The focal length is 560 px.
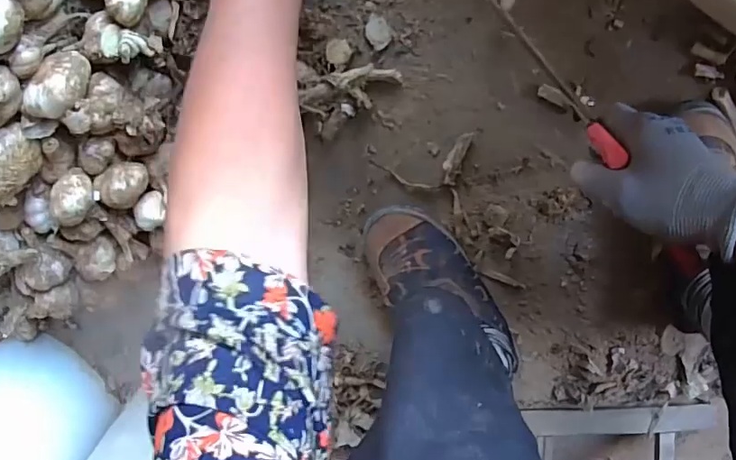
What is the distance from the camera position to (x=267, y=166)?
268mm

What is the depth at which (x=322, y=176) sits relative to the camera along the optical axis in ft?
1.749

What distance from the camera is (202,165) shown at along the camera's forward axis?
0.263 m

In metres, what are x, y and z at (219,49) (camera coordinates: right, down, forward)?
(-0.082, -0.100, 0.288)

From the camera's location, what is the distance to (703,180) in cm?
27.3

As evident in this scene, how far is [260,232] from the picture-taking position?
0.261m

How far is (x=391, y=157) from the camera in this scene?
506mm

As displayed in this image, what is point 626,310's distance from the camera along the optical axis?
52.5cm

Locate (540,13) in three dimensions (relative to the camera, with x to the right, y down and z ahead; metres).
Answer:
(0.134, -0.178, 0.409)

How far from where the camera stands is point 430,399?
0.318 metres

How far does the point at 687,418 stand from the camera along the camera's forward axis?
0.550 m

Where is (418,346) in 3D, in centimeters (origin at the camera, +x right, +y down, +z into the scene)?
(3.3, 7.7, 36.2)
